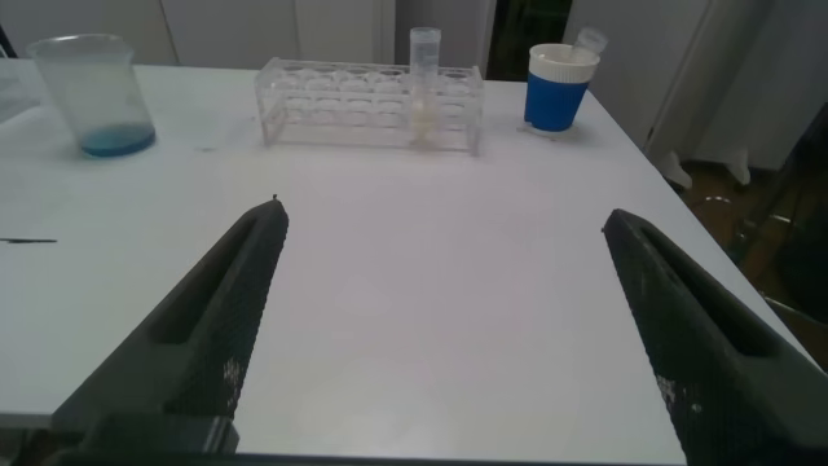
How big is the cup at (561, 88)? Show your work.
Actual size ~ 10.2 cm
Endpoints: (558, 131), (565, 45)
Size in pixels = sqrt((565 - 558)**2 + (131 - 45)**2) = 86 px
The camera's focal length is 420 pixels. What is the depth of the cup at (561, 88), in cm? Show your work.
Depth = focal length * actual size / size in pixels = 420 * 10.2 / 86 = 49.8 cm
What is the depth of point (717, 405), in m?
0.075
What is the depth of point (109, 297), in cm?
29.0
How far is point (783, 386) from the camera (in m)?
0.068
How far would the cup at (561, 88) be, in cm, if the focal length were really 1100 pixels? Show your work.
Depth = focal length * actual size / size in pixels = 1100 * 10.2 / 86 = 130.5 cm
